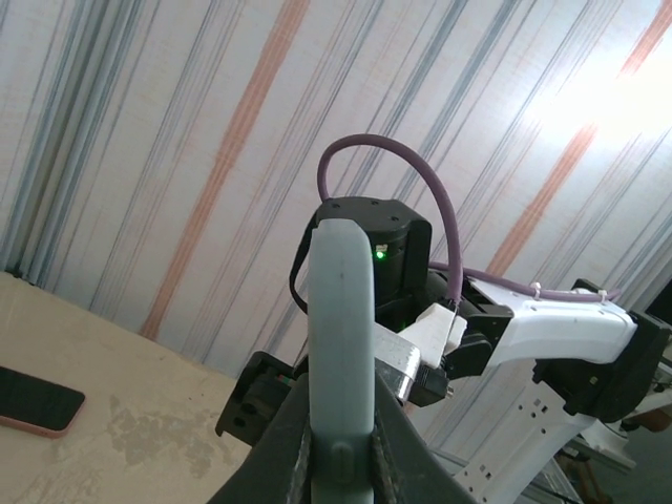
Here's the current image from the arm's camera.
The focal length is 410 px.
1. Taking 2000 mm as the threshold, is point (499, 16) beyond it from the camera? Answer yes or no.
no
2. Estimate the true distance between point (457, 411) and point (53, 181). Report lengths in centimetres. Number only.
87.8
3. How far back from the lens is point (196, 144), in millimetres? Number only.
702
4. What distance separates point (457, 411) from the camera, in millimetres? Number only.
840
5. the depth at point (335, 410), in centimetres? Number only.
7.1
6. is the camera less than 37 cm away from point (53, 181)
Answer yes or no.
no
